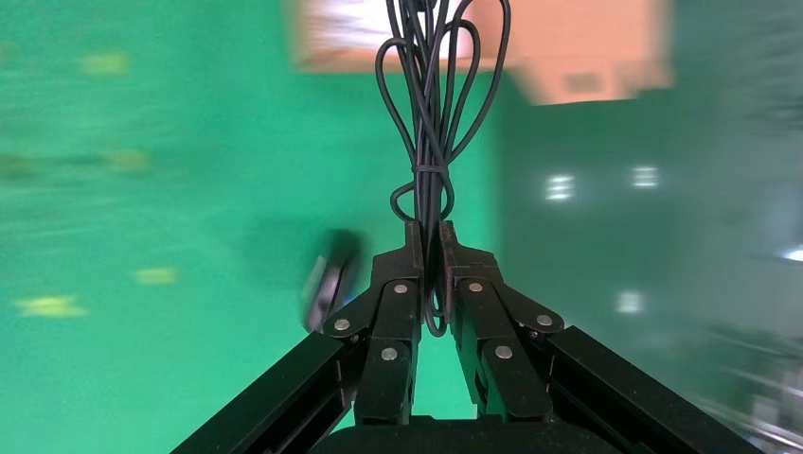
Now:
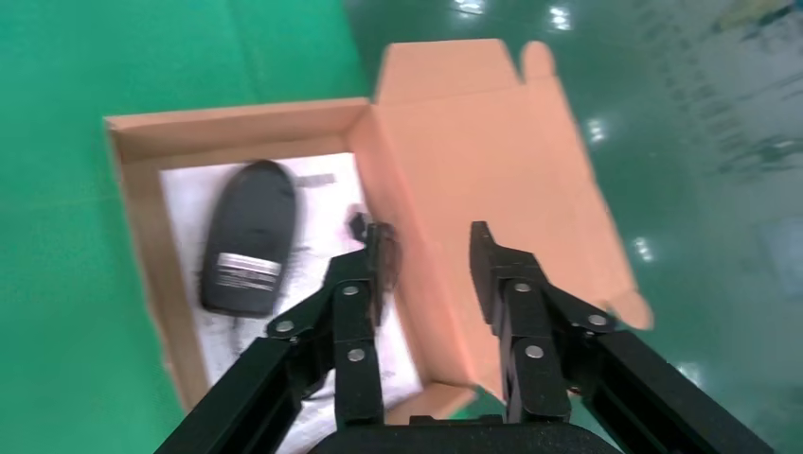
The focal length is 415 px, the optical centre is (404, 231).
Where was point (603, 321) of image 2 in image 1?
on the gripper
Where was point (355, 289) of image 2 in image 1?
on the gripper
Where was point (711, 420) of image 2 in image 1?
on the gripper
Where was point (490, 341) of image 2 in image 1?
[537, 50]
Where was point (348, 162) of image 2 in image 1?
out of view
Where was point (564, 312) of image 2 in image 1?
on the gripper
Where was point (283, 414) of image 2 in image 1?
on the gripper
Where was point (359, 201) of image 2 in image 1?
out of view
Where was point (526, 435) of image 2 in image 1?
on the gripper
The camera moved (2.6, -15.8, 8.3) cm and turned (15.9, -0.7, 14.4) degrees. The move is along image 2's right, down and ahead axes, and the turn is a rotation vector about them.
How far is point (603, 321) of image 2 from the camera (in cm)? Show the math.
Match in image 1: it moves with the camera, so can't triangulate
Depth ~ 10.6 cm
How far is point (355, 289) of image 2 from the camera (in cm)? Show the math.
Match in image 1: it moves with the camera, so can't triangulate
Depth ~ 11.7 cm
